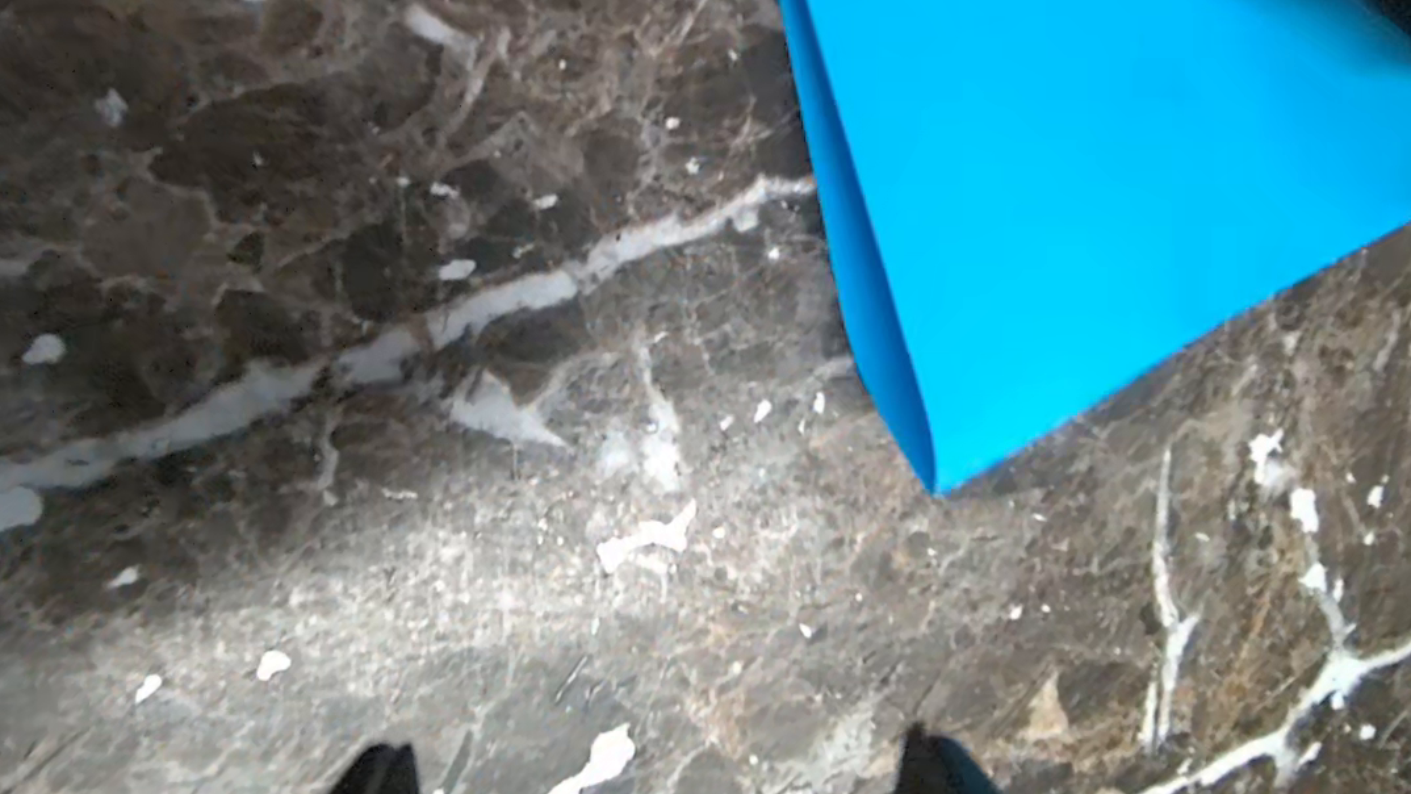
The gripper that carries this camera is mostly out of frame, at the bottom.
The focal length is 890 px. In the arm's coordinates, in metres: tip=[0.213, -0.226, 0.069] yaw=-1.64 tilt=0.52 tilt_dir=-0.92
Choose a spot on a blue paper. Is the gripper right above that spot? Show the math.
Blue paper: pixel (1118, 116)
Going straight down, the gripper lands at: (515, 565)
Error right in the image ≈ 0.124 m
Error up in the image ≈ 0.069 m
Image right, in the arm's axes = (cos(yaw), sin(yaw)) = (cos(-1.64), sin(-1.64)) = (-0.069, -0.998)
Image up, in the arm's axes = (-sin(yaw), cos(yaw)) = (0.998, -0.069)
Move = error right × image right + error up × image up = 0.124 × (-0.069, -0.998) + 0.069 × (0.998, -0.069) = (0.060, -0.129) m
Goal = tip + move = (0.213, -0.226) + (0.060, -0.129) = (0.273, -0.355) m
Length of the move = √(0.060² + (-0.129)²) = 0.142 m
Lined up (within 0.02 m)? 0.142 ≥ 0.02, so no
